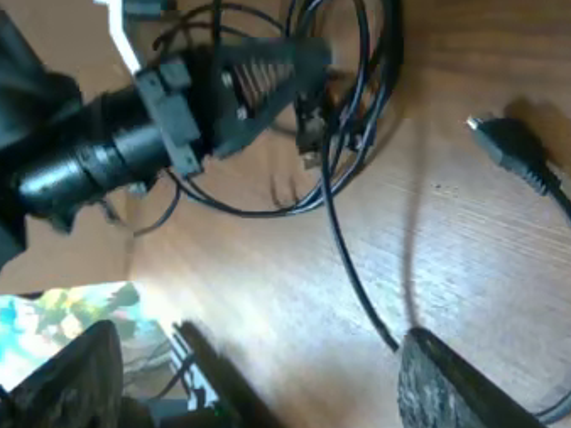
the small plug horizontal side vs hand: Right.
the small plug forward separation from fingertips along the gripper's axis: 16.7 cm.
